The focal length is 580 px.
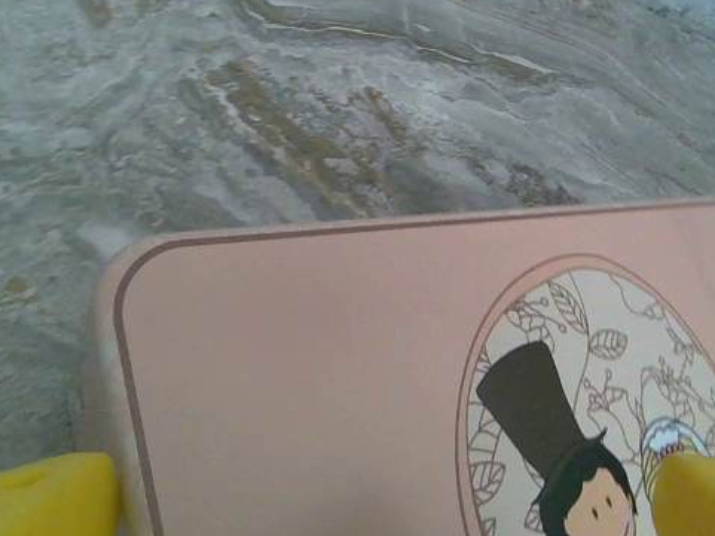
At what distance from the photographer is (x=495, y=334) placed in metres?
0.14

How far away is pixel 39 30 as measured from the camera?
7.87 inches

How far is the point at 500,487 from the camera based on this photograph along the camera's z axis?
12.3 centimetres

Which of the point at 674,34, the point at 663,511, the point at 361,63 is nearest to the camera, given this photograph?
the point at 663,511

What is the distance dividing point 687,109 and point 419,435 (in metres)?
0.43

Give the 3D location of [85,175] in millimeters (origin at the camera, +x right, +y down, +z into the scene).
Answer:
(-89, -30, 191)

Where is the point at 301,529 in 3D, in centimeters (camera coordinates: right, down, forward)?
(-1.0, 4.5, 10.1)

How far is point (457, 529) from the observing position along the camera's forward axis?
115mm

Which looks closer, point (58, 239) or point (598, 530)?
point (598, 530)

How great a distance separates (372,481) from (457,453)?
0.070 feet

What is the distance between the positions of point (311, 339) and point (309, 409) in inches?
0.53

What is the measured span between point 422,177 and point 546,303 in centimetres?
13.2

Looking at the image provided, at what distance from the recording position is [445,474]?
0.12 m

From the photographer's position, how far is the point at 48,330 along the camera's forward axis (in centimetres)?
17.0

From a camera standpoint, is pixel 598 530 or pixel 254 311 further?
pixel 598 530

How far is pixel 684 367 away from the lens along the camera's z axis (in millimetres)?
169

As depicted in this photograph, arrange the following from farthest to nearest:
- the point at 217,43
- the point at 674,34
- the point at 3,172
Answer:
the point at 674,34 > the point at 217,43 > the point at 3,172

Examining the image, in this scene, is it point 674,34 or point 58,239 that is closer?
point 58,239

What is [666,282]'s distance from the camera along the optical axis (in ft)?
0.59

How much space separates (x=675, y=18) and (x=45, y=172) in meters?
0.52

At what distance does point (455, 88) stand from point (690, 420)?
20.1 cm

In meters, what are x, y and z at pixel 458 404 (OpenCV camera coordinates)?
(0.022, 0.030, 0.126)

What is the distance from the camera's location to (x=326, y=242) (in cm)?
12.5
